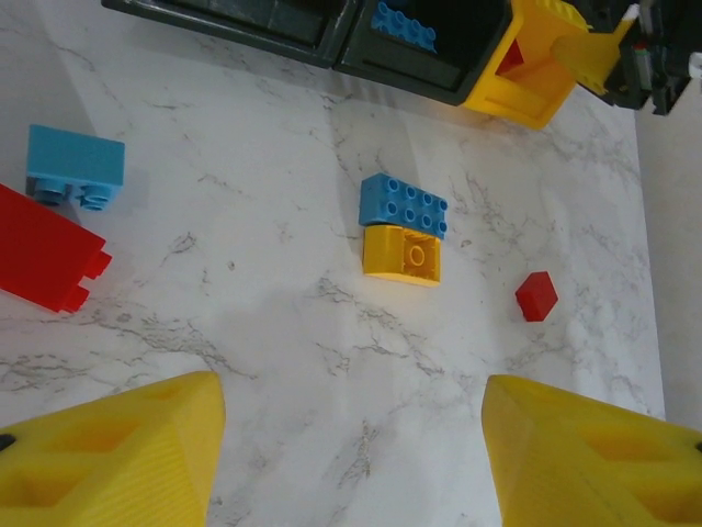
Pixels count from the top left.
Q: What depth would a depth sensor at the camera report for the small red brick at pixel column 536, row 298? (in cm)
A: 37.9cm
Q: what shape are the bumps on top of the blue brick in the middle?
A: round, like short cylinders
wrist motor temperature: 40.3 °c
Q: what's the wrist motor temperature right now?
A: 40.3 °c
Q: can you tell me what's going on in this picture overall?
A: a robot gripper is open above a marbled white surface with some toy building bricks scattered on it. there are containers along the top edge, and part of what looks like another gripper or robot arm shows in the top right corner.
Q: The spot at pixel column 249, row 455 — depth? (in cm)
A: 22.0cm
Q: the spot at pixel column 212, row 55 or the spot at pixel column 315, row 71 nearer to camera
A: The spot at pixel column 212, row 55
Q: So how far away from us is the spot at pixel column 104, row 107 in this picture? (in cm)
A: 20.0cm
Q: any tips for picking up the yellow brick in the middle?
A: grip it gently by its opposite sides, without knocking the brick touching it
